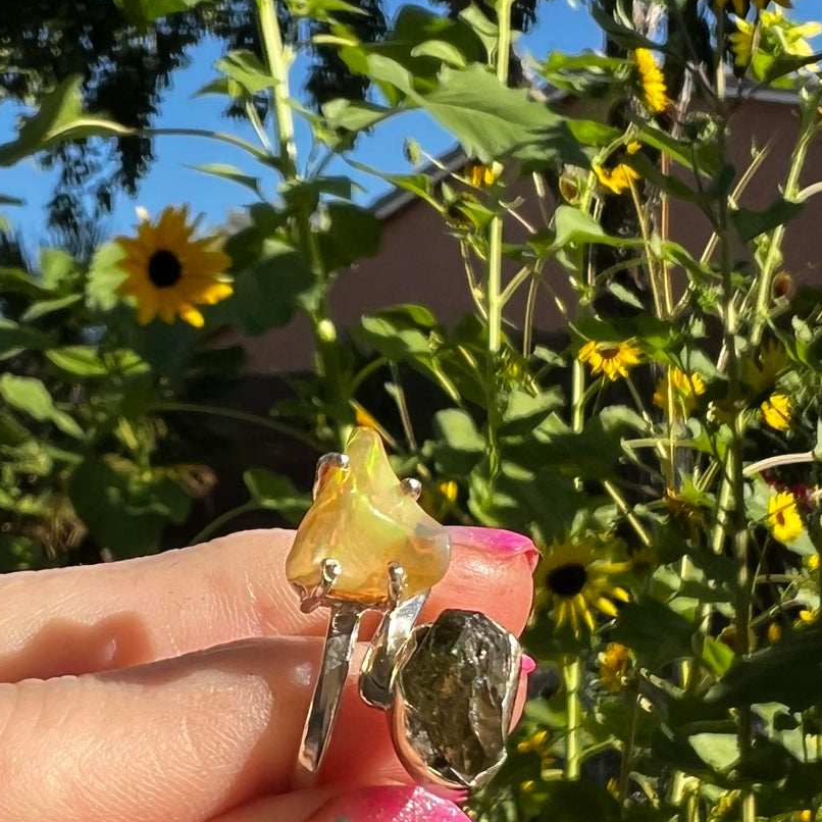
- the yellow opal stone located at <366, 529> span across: 0.4 inches
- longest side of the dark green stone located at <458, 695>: 0.5 inches
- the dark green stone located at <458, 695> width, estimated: 0.3 inches
